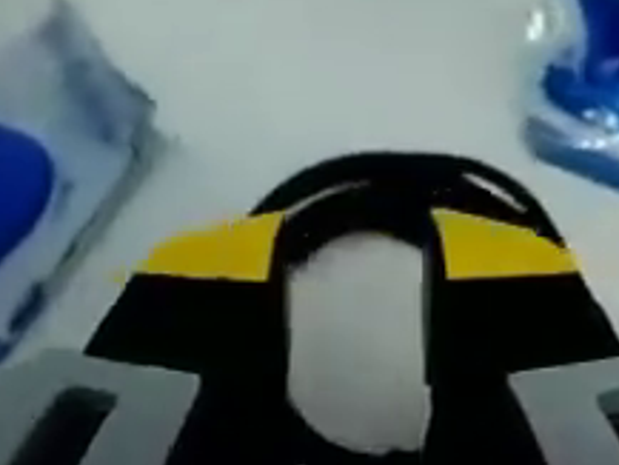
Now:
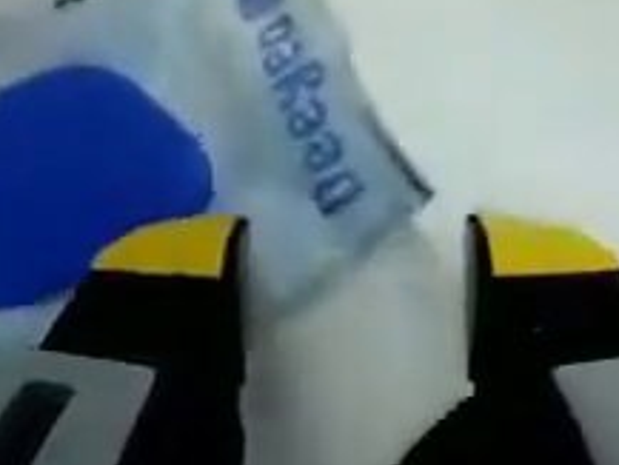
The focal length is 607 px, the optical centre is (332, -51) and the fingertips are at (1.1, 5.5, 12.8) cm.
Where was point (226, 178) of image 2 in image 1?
[58, 155]
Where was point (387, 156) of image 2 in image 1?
[129, 90]
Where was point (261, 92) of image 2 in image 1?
[67, 96]
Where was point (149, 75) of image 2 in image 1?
[8, 113]
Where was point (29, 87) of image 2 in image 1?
out of view
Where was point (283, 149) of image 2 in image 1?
[84, 123]
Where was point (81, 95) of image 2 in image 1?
out of view
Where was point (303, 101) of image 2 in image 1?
[86, 84]
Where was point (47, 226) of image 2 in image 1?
out of view
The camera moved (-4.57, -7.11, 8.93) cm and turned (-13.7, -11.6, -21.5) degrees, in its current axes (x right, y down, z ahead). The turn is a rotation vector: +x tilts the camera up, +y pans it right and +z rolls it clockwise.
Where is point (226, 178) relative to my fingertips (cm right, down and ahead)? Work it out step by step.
Match in image 1: (58, 155)
Lens distortion: noticeable, but triangulation still works here
With the camera's turn undone = (58, 155) rotated by (13.7, 11.6, 21.5) degrees = (175, -83)
Shift in y = -83 - 178 = -261 px
Pixels from centre = -83 - (-51) = -32 px
Depth = (focal length * move down - pixels from centre * move ahead) / shift = (607 * (-7.11) - (-32) * 8.93) / (-261) = (-4315.77 - (-285.76)) / (-261) = -4030.01 / (-261) = 15.4 cm
Right of the camera ≈ -2.9 cm
Down from the camera ≈ 6.2 cm
From the fingertips = (right, down, depth) - fingertips = (-2.9, 6.2, 15.4) - (1.1, 5.5, 12.8) = (-4.0, 0.7, 2.6) cm
Between the fingers? no
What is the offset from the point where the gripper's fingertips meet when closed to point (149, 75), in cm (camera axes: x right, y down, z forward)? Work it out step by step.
Match in image 1: (8, 113)
Lens distortion: noticeable, but triangulation still works here
With the camera's turn undone = (8, 113) rotated by (13.7, 11.6, 21.5) degrees = (146, -135)
Shift in y = -135 - 75 = -210 px
Pixels from centre = -135 - (-51) = -84 px
Depth = (focal length * move down - pixels from centre * move ahead) / shift = (607 * (-7.11) - (-84) * 8.93) / (-210) = (-4315.77 - (-750.12)) / (-210) = -3565.65 / (-210) = 17.0 cm
Right of the camera ≈ -5.4 cm
Down from the camera ≈ 3.7 cm
From the fingertips = (right, down, depth) - fingertips = (-5.4, 3.7, 17.0) - (1.1, 5.5, 12.8) = (-6.5, -1.8, 4.2) cm
Between the fingers? no
